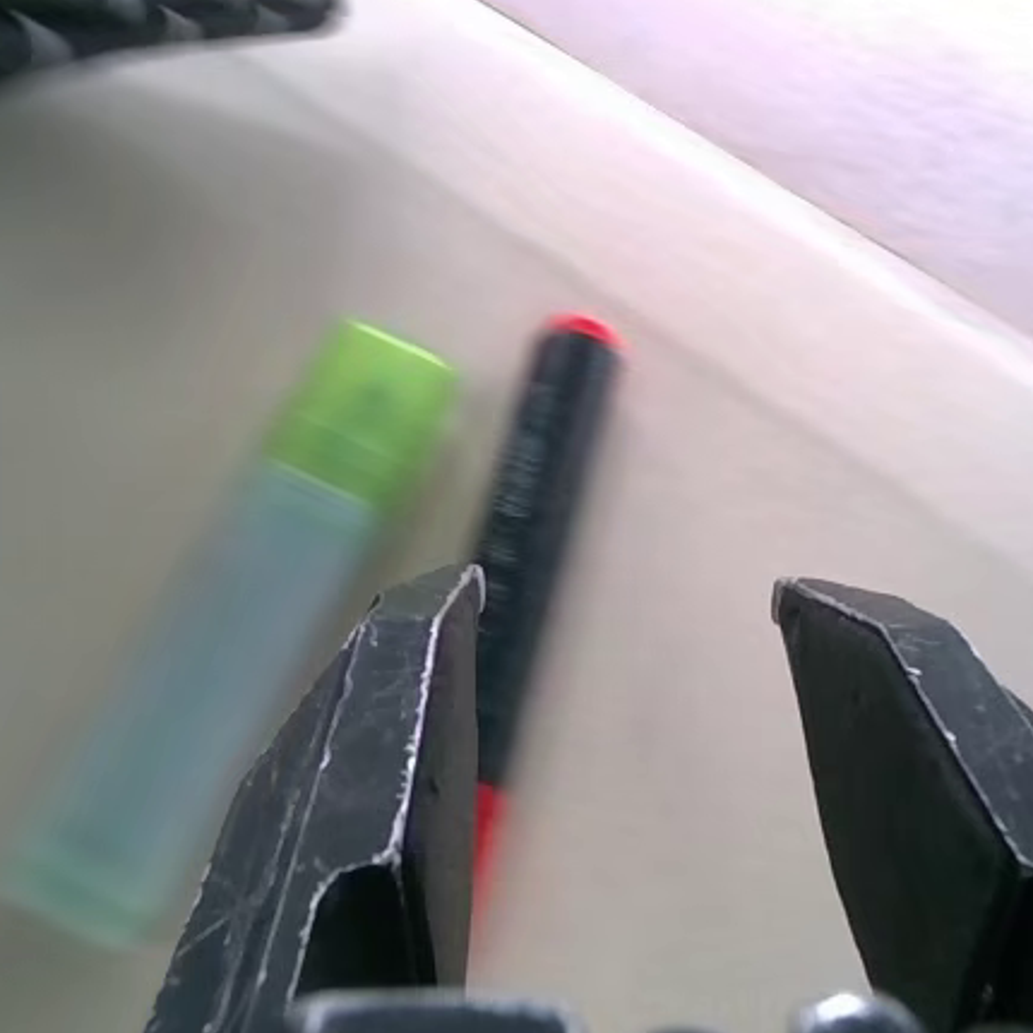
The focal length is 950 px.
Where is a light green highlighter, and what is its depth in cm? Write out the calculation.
Location: (118, 834)
Edge pixels: (63, 926), (415, 347)
Span in the image = √((415 - 63)² + (926 - 347)²) = 678 px
Real span ≈ 11.5 cm
Depth = focal length · real span / span in the image = 950 · 11.5 / 678 = 16.1 cm
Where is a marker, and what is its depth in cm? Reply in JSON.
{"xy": [560, 407], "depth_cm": 18.5}
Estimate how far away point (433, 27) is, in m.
0.232
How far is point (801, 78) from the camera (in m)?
0.247
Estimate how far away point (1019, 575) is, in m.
0.199
